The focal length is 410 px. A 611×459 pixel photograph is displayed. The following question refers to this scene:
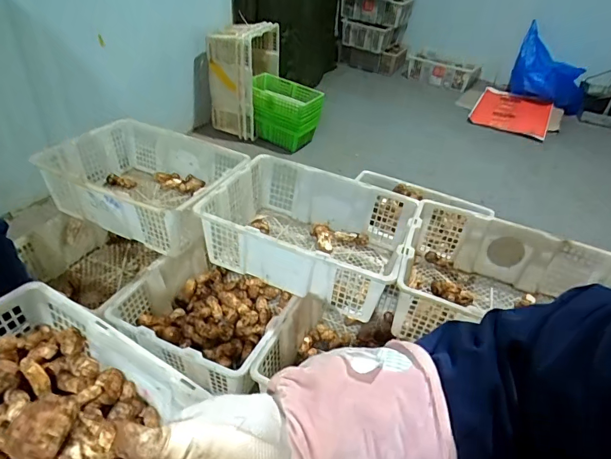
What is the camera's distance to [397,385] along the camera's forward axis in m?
0.33

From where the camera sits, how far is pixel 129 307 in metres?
0.96

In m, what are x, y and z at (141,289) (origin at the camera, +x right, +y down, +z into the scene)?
(-0.400, 0.147, 1.005)

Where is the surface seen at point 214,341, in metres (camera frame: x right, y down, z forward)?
(-0.224, 0.274, 1.010)

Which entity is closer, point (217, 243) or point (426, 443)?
point (426, 443)

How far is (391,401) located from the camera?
0.32 meters

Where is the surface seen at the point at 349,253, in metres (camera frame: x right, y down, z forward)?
(0.123, 0.066, 1.137)

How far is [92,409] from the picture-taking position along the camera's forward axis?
1.864 feet

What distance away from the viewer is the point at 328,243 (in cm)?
111.9

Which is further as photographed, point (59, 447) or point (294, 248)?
point (294, 248)

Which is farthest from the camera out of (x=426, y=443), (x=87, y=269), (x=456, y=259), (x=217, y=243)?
(x=87, y=269)

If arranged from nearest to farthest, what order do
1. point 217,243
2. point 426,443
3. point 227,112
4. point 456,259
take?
point 426,443, point 217,243, point 456,259, point 227,112

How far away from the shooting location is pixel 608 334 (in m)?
0.26

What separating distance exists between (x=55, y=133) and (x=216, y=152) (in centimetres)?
54.7

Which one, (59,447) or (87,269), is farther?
(87,269)

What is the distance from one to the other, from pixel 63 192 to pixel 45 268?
23.5cm

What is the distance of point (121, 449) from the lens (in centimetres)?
29.1

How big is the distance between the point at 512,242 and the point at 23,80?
4.757ft

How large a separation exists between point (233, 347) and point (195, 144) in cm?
63.8

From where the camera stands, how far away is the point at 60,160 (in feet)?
3.77

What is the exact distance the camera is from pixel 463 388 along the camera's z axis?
1.078 ft

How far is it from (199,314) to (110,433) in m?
0.80

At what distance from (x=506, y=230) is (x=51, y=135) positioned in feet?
4.56
